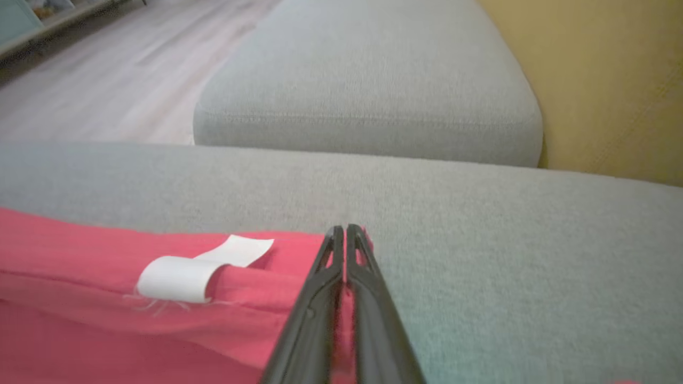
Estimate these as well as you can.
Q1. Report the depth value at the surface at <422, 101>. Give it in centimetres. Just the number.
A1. 35.7

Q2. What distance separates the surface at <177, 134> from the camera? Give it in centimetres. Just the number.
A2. 93.2

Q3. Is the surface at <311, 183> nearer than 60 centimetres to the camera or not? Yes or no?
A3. yes

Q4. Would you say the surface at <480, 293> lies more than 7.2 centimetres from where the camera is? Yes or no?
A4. yes

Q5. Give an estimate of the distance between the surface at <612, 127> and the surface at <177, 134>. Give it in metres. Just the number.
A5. 1.123

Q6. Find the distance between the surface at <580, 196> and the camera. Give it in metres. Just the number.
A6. 0.223

